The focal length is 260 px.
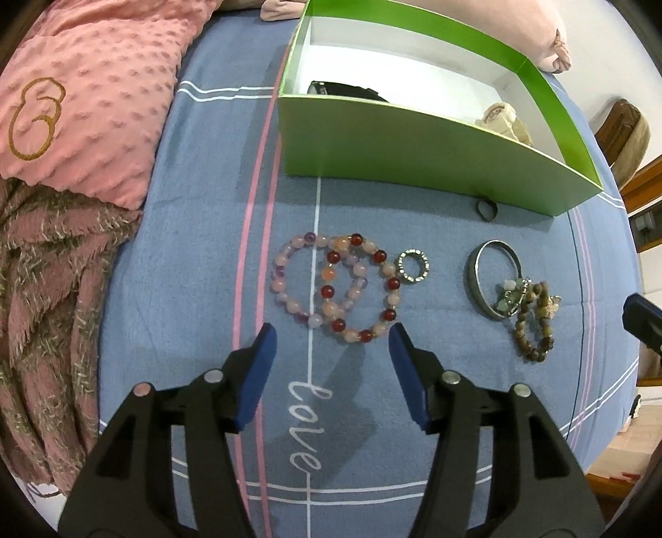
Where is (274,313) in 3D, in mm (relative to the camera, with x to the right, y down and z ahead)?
(-34, 30, 148)

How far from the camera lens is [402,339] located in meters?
0.10

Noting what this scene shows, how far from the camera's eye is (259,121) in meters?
0.18

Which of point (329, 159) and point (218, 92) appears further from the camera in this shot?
point (218, 92)

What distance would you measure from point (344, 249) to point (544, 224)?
21.3 centimetres

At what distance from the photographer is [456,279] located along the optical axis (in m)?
0.16

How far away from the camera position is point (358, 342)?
5.87 inches

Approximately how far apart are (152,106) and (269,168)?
0.382 feet

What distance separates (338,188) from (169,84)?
188mm

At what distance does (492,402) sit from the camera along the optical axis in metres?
0.07

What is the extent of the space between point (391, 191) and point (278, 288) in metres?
0.10

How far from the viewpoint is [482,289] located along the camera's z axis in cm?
16.5

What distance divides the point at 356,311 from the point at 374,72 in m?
0.23

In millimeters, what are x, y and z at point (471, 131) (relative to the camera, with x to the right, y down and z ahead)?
(76, -72, 109)

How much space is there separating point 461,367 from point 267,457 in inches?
5.67

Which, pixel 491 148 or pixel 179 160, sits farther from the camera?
pixel 179 160

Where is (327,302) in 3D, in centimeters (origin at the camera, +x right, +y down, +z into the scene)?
(-0.2, 2.3, 15.1)

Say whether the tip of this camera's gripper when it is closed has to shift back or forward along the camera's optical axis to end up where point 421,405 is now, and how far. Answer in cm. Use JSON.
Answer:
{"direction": "back", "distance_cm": 6.1}

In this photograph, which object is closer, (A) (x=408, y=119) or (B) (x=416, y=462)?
(A) (x=408, y=119)

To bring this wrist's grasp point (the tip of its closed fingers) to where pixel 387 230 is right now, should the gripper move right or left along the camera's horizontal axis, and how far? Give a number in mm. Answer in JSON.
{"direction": "right", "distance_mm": 38}

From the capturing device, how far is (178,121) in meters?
0.17

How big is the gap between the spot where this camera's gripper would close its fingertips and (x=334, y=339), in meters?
0.02

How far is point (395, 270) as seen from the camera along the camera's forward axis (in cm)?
16.1

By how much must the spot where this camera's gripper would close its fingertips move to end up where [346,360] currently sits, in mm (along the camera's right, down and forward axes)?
(10, 23, 16)

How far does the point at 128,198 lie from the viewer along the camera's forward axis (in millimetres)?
135

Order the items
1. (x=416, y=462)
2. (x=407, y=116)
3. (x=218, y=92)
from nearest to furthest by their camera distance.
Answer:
(x=407, y=116), (x=416, y=462), (x=218, y=92)

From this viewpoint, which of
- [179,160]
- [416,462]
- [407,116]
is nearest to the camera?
[407,116]
